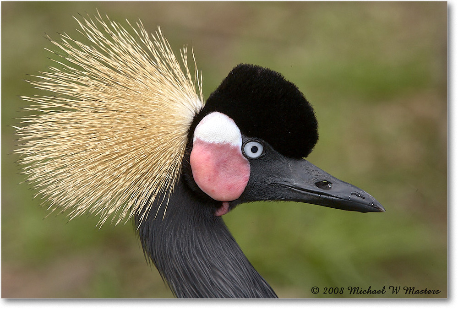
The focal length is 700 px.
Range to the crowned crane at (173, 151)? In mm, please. 441 mm from the camera.
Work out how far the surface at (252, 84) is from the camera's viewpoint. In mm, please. Its depth is about 420 mm.
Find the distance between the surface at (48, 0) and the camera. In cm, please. The surface at (48, 0) sits about 56.1 cm away.
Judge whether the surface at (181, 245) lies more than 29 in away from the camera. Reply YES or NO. NO
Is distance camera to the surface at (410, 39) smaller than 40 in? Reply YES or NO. YES
